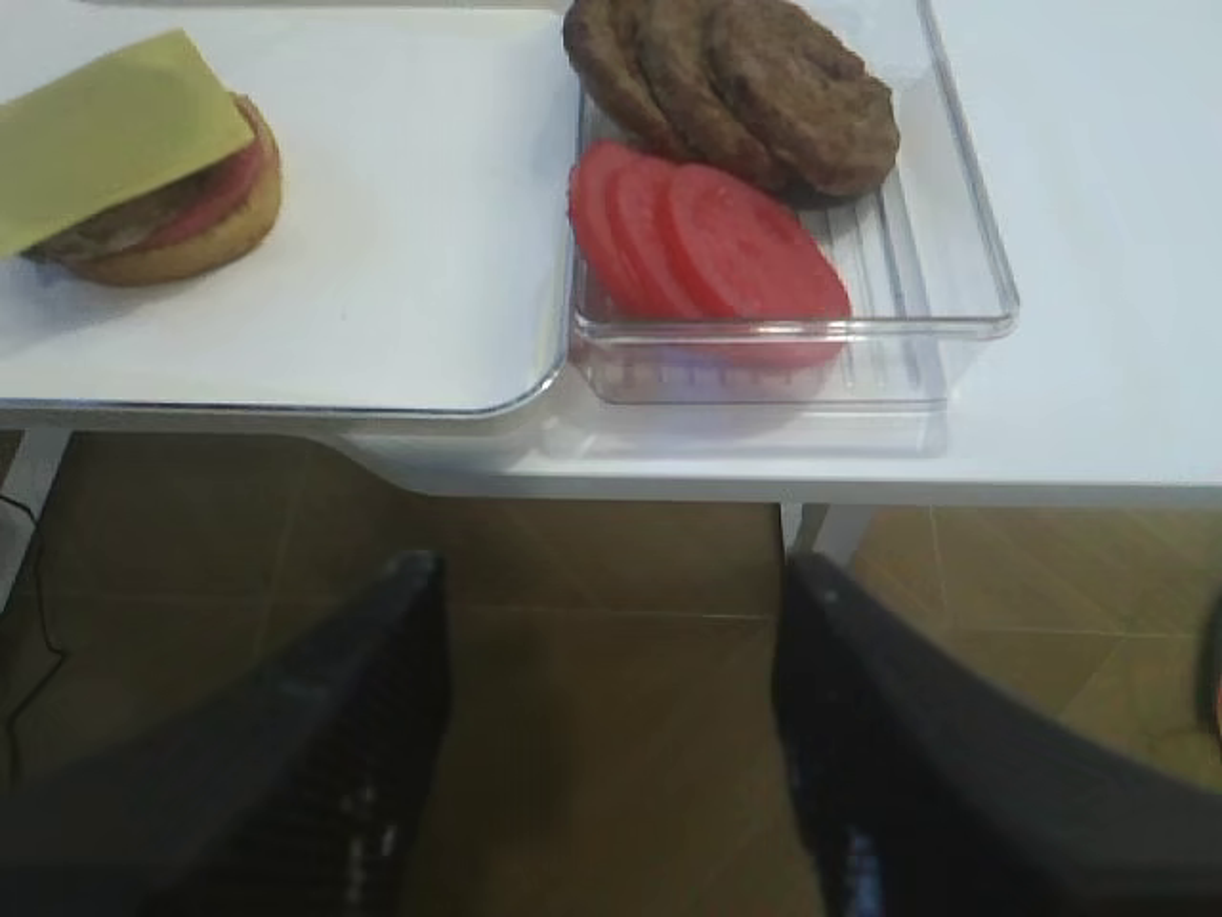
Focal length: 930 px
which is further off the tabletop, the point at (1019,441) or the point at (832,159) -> The point at (832,159).
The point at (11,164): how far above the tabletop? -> 4.3 centimetres.
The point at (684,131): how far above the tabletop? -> 4.5 centimetres.
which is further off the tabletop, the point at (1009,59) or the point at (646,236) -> The point at (646,236).
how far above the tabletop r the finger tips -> 15.3 centimetres.
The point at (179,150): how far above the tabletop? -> 4.5 centimetres.
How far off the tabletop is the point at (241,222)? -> 1.9 centimetres.
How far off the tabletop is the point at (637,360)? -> 2.8 centimetres.
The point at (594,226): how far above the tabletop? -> 5.9 centimetres.
